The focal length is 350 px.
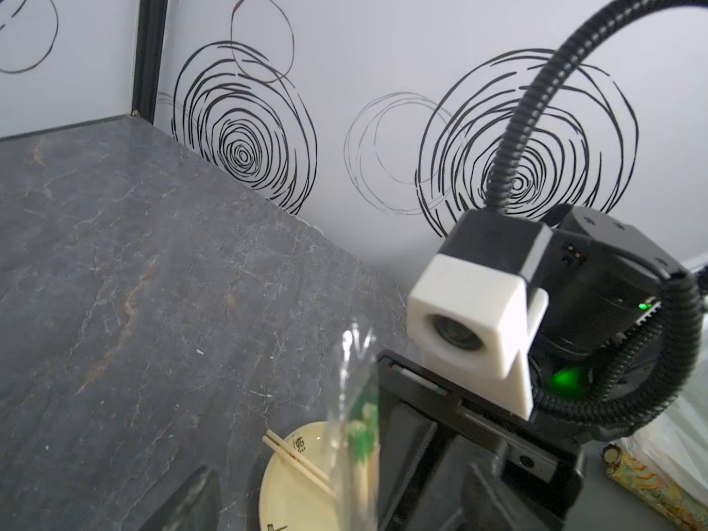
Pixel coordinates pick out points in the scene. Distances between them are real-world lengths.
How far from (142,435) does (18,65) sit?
1.648 ft

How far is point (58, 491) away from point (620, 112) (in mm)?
742

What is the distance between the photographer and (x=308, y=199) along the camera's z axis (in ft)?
2.264

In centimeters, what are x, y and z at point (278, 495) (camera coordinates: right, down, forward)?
(-6.9, 19.5, 29.9)

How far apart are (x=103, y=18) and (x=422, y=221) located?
1.962 ft

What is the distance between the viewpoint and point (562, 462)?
0.142 meters

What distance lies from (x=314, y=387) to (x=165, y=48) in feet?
2.059

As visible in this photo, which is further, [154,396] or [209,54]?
[209,54]

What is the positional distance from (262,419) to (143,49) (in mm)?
636

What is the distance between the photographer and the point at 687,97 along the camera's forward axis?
488mm

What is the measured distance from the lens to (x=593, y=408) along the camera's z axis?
16.1 centimetres

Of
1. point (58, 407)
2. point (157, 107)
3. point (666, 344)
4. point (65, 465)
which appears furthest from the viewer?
point (157, 107)

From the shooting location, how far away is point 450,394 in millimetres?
164

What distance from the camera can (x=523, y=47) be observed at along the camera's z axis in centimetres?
50.4

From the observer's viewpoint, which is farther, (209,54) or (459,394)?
(209,54)

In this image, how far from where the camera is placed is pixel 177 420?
1.019 feet

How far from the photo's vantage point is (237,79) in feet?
2.045

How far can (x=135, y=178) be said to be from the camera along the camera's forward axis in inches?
20.39

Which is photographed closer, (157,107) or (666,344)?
(666,344)

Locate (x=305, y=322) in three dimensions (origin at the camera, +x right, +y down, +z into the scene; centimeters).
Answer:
(-6.9, 7.5, 47.4)

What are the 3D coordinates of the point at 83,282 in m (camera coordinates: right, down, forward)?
(-0.294, 0.018, 0.362)

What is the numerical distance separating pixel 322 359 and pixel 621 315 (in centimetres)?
33.6

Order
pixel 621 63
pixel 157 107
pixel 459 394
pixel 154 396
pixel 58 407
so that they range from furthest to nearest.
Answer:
pixel 157 107 → pixel 621 63 → pixel 154 396 → pixel 58 407 → pixel 459 394
